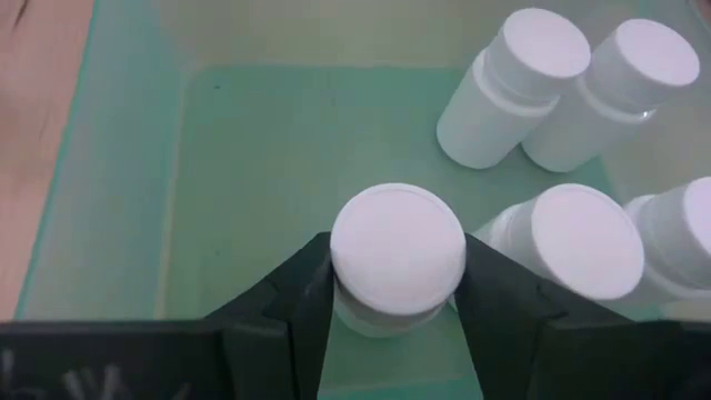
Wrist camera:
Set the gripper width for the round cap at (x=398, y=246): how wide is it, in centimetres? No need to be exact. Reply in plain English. Just about 4 cm.
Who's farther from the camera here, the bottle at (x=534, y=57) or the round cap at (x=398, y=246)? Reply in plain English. It would be the bottle.
